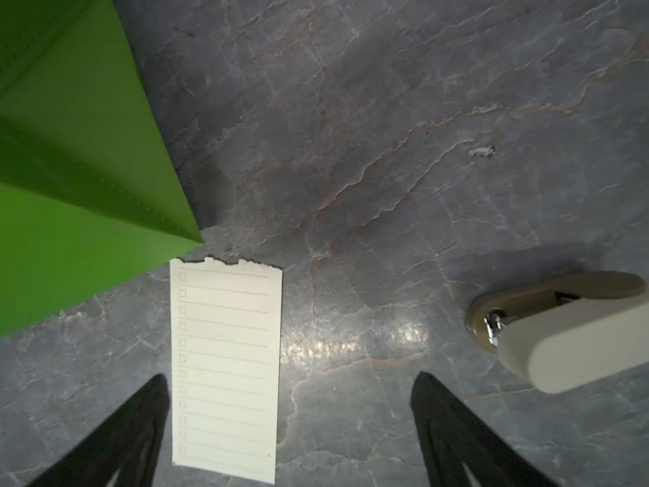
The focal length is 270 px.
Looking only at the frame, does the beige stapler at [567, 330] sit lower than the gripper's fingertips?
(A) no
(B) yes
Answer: (A)
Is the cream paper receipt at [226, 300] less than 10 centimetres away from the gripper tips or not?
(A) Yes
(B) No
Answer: (A)
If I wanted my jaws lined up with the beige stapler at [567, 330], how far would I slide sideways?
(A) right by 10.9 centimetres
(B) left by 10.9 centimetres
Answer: (A)
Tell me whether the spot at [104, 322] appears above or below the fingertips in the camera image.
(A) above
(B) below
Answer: (A)
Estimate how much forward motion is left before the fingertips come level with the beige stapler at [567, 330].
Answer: 1.9 centimetres
